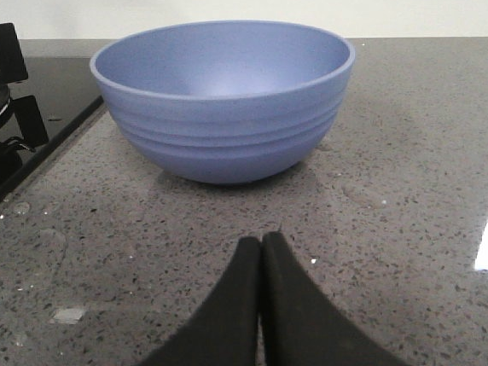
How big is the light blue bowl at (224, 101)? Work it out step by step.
Physical size ≈ 11.9 cm
Opposite edges: (105, 102), (340, 102)
Apparent size = 340 - 105 = 235 px
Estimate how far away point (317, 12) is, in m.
0.544
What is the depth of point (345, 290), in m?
0.182
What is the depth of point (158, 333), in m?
0.165
